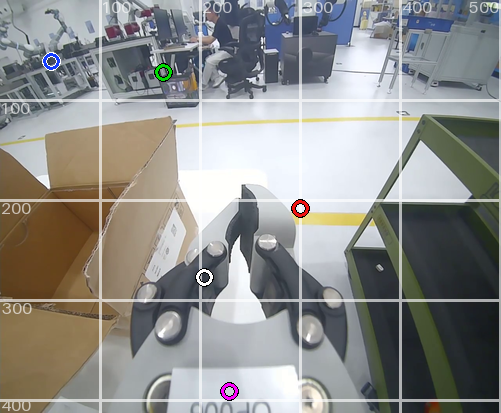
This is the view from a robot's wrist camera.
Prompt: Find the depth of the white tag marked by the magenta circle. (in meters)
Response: 0.05

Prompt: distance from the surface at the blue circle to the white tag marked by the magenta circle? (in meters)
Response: 5.82

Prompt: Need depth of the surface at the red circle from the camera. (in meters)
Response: 1.23

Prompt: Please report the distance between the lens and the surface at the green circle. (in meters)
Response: 2.77

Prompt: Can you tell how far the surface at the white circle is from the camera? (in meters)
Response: 0.08

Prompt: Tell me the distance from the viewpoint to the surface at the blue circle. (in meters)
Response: 3.42

